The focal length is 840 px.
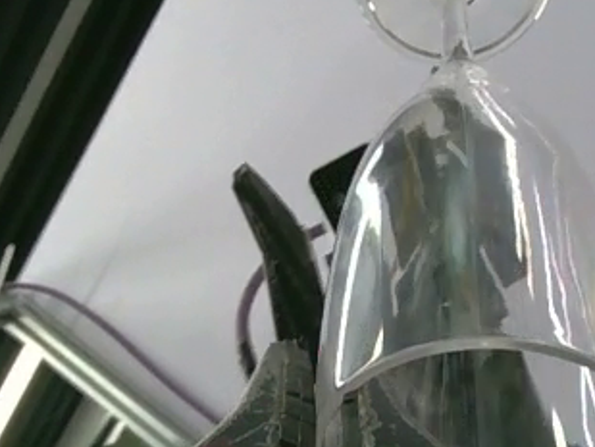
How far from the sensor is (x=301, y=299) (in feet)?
0.959

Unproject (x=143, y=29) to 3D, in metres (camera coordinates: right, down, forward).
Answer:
(-0.506, -0.641, 2.824)

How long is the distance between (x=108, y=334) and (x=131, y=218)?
0.439ft

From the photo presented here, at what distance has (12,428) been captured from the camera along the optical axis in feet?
12.639

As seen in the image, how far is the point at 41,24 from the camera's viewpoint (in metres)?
2.454

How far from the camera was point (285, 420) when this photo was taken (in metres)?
0.105

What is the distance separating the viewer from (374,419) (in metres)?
0.104

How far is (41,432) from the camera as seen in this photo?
13.410 ft

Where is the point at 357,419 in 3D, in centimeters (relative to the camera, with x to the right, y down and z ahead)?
(0.8, 2.5, 10.7)

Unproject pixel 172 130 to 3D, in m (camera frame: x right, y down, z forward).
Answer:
(-0.132, -0.099, 0.903)

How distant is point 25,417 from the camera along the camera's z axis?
3.881 metres

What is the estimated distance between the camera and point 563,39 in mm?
746

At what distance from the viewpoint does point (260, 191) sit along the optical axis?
0.930 feet
